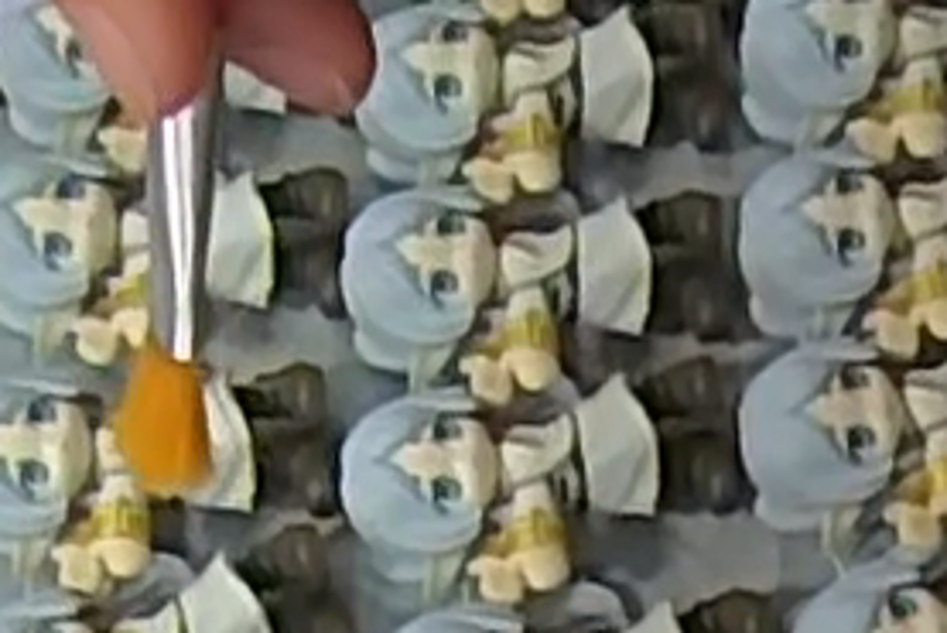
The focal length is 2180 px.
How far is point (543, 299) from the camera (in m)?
0.356
